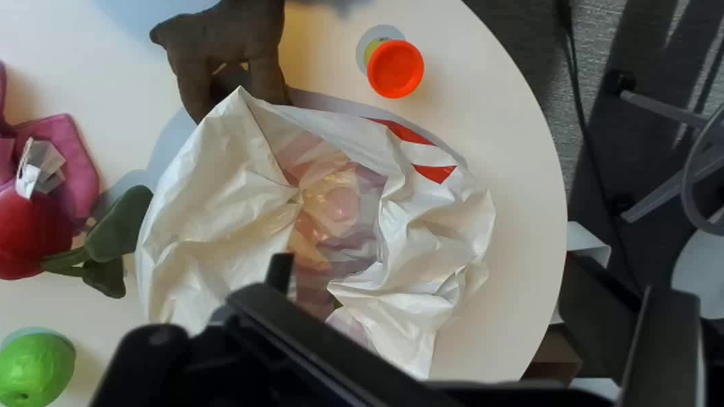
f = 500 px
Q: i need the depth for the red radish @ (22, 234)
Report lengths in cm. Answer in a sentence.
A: From where the picture was taken, the red radish @ (22, 234) is about 40.4cm away.
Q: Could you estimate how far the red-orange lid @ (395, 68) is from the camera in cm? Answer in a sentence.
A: The red-orange lid @ (395, 68) lies at roughly 45.6cm from the camera.
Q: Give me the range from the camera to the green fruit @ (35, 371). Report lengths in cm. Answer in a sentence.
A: The range from the camera to the green fruit @ (35, 371) is 52.7cm.
